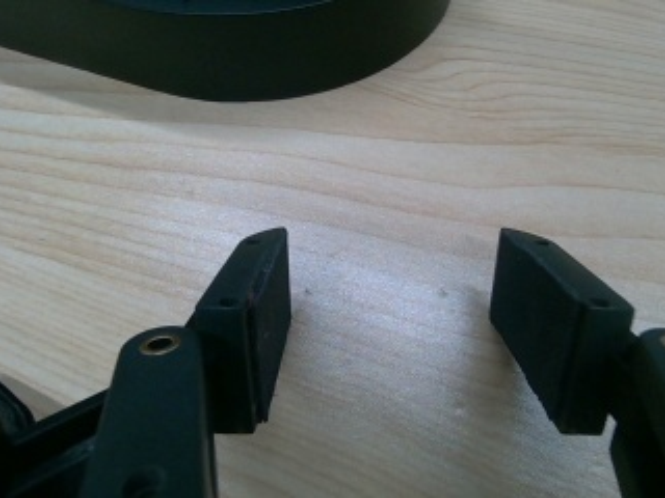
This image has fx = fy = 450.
sensor-to-pixel (119, 63) distance = 145mm
sensor-to-pixel (161, 169) distance = 134mm
sensor-to-pixel (115, 303) distance = 114mm
sensor-to-pixel (449, 274) distance = 114mm
sensor-to-pixel (252, 173) distance = 132mm
sensor-to-pixel (418, 316) distance = 109mm
